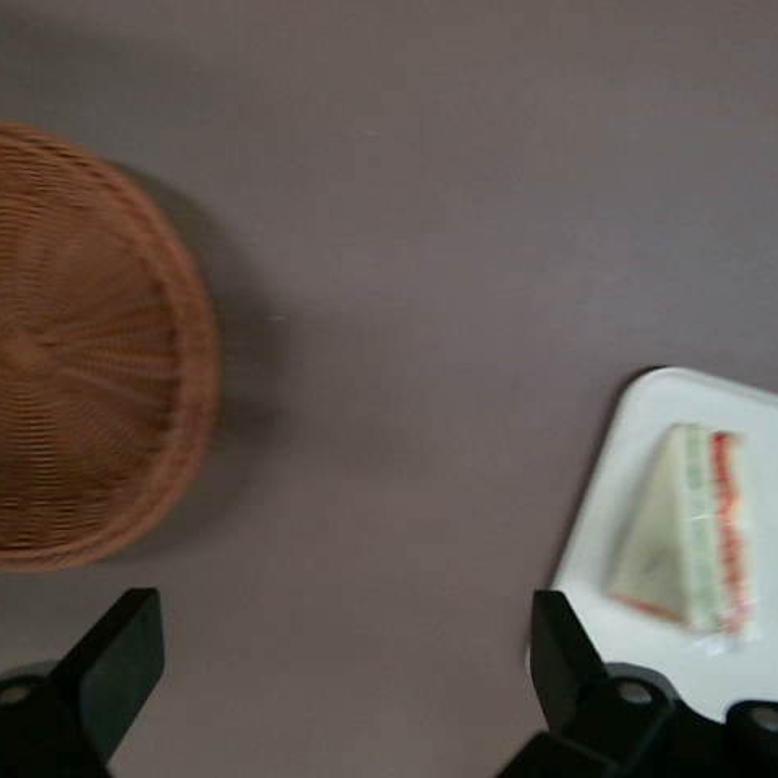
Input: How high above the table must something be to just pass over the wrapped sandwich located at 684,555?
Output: It reaches 23mm.
